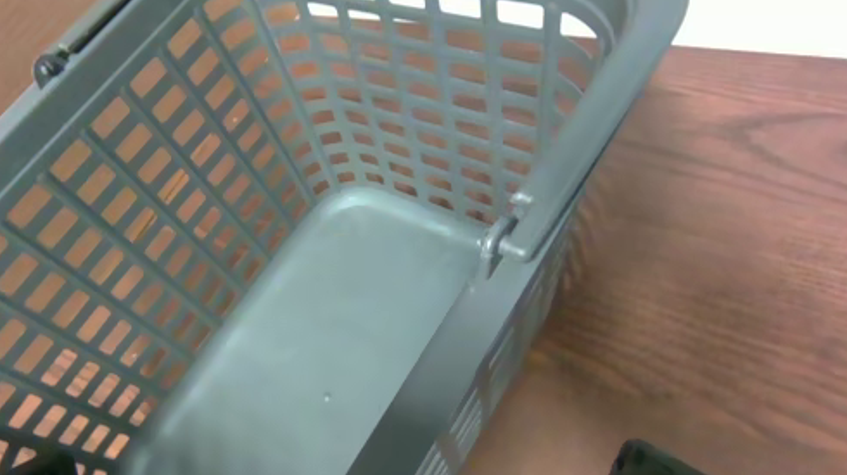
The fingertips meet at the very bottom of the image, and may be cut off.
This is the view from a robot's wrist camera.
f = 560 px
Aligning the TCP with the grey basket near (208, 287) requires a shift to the left.
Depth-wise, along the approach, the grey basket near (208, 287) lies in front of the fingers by 0.34 meters.
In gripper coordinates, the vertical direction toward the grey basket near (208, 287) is down.
